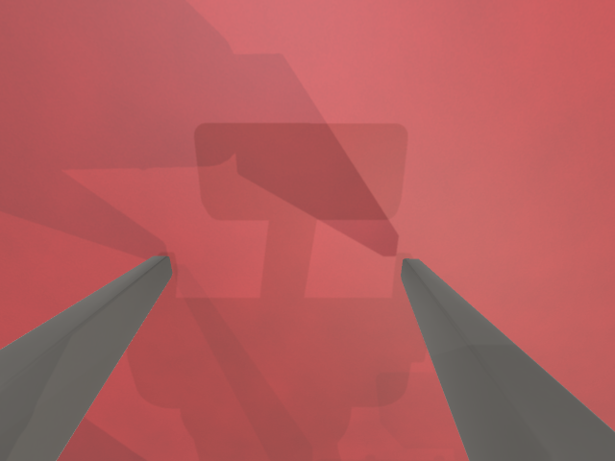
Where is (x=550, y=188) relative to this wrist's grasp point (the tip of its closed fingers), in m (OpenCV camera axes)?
(0.096, -0.028, -0.002)

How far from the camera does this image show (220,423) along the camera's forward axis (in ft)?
0.53

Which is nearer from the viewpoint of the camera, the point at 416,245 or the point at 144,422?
the point at 416,245

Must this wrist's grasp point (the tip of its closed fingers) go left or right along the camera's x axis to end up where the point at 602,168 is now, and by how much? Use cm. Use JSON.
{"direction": "right", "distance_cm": 11.2}

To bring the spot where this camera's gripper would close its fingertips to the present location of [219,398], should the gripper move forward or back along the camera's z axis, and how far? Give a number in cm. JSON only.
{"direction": "forward", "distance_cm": 3.7}

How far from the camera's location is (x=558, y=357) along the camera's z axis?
148 mm

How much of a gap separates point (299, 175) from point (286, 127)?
0.02 meters

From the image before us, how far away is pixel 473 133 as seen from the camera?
0.11m

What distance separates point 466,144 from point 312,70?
5.7 centimetres

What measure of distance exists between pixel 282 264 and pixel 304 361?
5.2 cm

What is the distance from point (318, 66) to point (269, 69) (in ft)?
0.05

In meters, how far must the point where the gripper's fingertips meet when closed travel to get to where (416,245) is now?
0.05

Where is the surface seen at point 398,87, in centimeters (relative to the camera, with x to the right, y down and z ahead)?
(2.9, -4.5, 10.0)

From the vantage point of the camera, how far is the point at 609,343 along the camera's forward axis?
0.477 feet

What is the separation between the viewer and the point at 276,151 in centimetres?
10.7

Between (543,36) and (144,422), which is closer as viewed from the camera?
(543,36)

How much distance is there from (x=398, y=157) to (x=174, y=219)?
83mm

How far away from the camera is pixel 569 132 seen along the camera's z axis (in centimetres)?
10.7

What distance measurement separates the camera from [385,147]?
0.11 m

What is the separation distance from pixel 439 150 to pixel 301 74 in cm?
5.2

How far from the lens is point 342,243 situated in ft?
0.40

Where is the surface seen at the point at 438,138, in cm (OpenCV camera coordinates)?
(4.4, -3.1, 10.7)

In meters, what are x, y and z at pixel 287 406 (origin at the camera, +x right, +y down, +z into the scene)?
(-0.010, 0.088, 0.158)

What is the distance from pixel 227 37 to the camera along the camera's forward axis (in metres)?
0.09
